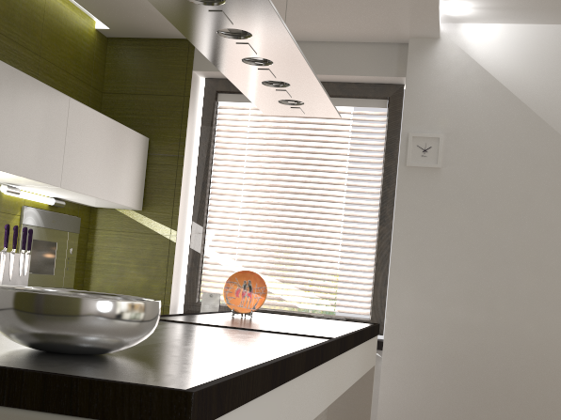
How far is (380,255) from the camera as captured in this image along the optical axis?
4764 millimetres

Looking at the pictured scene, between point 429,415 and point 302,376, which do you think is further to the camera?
point 429,415

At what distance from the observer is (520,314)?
14.2ft

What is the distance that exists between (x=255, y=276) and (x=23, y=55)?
170cm

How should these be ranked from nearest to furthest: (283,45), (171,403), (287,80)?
(171,403), (283,45), (287,80)

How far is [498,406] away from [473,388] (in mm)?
149

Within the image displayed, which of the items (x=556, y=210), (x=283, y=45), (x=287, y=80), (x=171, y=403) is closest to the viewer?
(x=171, y=403)

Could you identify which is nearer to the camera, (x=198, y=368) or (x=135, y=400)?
(x=135, y=400)

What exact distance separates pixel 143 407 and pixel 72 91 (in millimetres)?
3794

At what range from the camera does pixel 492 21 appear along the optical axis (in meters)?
4.47

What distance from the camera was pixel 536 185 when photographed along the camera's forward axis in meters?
4.38

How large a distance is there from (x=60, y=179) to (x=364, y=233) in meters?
1.82

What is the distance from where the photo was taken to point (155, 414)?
3.58 feet

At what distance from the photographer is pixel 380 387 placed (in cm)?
443

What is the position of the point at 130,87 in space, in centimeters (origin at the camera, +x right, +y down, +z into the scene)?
(-90, -73, 501)

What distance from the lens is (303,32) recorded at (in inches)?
183

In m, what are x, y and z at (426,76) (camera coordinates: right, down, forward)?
(0.78, -0.72, 4.55)

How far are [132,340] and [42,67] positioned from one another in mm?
3193

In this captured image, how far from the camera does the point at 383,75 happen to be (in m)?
4.71

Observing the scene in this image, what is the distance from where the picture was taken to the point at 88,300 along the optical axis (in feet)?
4.40

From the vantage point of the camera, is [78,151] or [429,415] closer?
[78,151]

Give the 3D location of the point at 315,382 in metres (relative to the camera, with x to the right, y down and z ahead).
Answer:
(0.09, 0.45, 2.15)

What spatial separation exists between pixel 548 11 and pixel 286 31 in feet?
7.79
